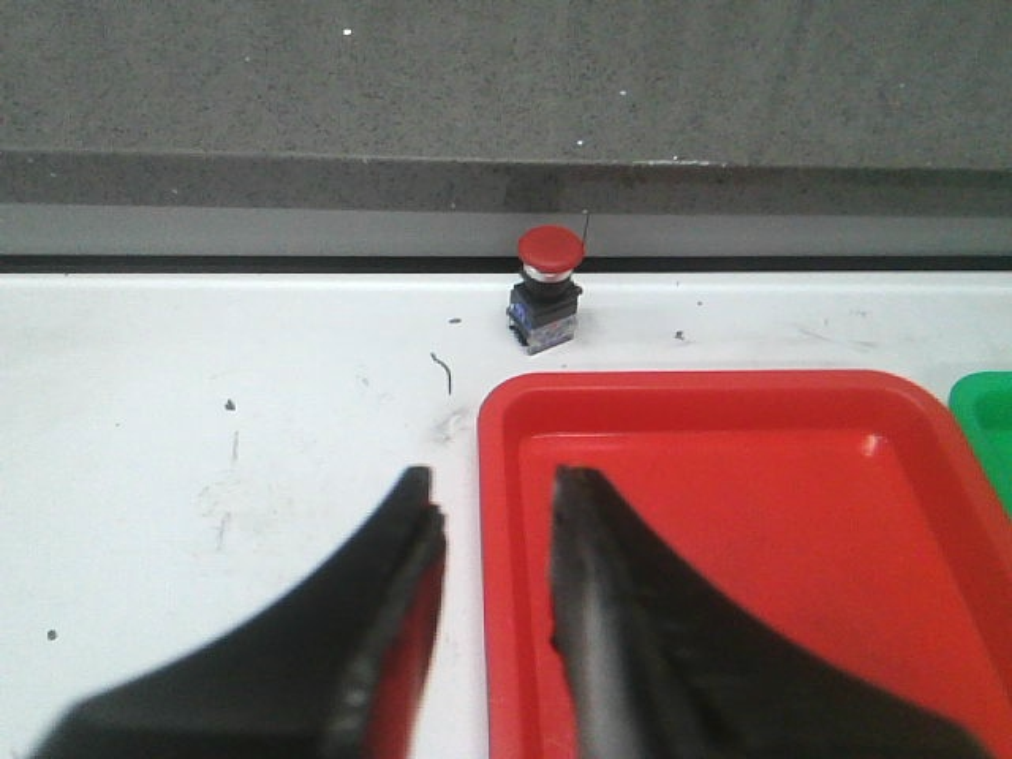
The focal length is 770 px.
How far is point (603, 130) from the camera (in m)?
0.49
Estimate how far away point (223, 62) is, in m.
0.52
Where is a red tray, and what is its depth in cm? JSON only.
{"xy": [827, 497], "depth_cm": 42.3}
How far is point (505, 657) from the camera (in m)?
0.33
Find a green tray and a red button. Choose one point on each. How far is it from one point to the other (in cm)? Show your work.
Green tray: pixel (982, 396), depth ≈ 44.4 cm
Red button: pixel (549, 249), depth ≈ 44.2 cm
Difference across the image ≈ 26.0 cm
Depth difference = 44.4 - 44.2 = 0.2 cm
Distance = √(difference across the image² + depth difference²) = √(26.0² + 0.2²) = 26.0 cm
